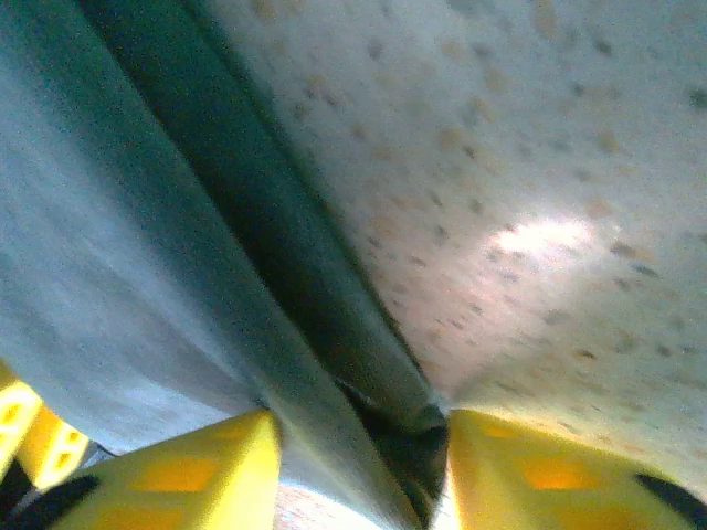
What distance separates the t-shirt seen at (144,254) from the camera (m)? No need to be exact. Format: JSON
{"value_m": 0.08}
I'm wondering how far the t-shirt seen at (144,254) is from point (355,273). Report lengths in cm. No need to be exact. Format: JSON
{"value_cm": 4}
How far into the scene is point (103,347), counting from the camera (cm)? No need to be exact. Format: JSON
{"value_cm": 12}
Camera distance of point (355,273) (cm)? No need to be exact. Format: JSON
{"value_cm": 7}
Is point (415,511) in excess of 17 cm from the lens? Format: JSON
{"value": false}
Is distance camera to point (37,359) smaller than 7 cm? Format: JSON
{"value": false}
